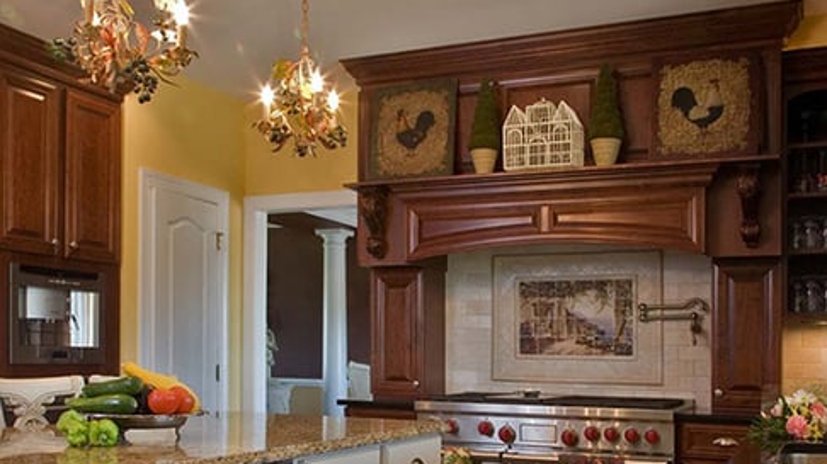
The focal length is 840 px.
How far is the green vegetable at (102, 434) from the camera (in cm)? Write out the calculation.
Opposite edges: (88, 433), (120, 433)
Physical size ≈ 8.0 cm
Apparent size = 120 - 88 = 32 px
Distance from the camera = focal length × physical size / apparent size = 840 × 8.0 / 32 = 210.0 cm
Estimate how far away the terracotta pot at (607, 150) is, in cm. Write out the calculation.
Opposite edges: (589, 142), (622, 142)
Physical size ≈ 16.2 cm
Apparent size = 622 - 589 = 33 px
Distance from the camera = focal length × physical size / apparent size = 840 × 16.2 / 33 = 412.4 cm
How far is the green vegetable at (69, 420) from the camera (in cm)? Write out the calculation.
Opposite edges: (55, 423), (87, 423)
Physical size ≈ 8.1 cm
Apparent size = 87 - 55 = 32 px
Distance from the camera = focal length × physical size / apparent size = 840 × 8.1 / 32 = 212.6 cm
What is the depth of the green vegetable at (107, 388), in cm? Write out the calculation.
Opposite edges: (82, 387), (143, 386)
Physical size ≈ 16.6 cm
Apparent size = √((143 - 82)² + (387 - 386)²) = 61 px
Distance from the camera = focal length × physical size / apparent size = 840 × 16.6 / 61 = 228.6 cm
